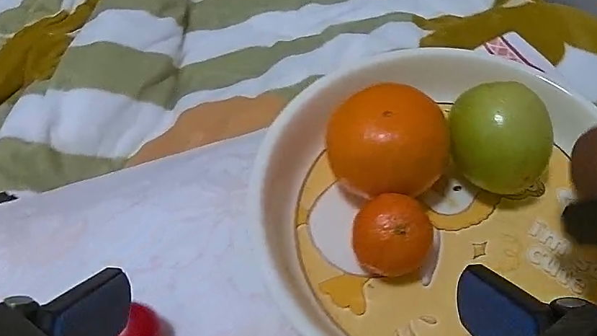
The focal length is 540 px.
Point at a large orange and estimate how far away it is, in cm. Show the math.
Position in the image: (389, 141)
Edge pixels: (325, 141), (448, 138)
Span in the image = sqrt((448 - 325)**2 + (141 - 138)**2) = 123 px
Real span ~ 5.8 cm
Distance = focal length * real span / span in the image = 540 * 5.8 / 123 = 25.5 cm
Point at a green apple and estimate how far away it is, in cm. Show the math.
Position in the image: (501, 125)
Edge pixels: (496, 82), (507, 194)
Span in the image = sqrt((507 - 496)**2 + (194 - 82)**2) = 113 px
Real span ~ 5.5 cm
Distance = focal length * real span / span in the image = 540 * 5.5 / 113 = 26.3 cm
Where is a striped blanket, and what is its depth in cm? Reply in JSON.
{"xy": [69, 37], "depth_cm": 63.0}
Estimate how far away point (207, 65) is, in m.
0.642
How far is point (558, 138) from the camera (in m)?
0.281
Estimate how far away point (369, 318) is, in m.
0.227
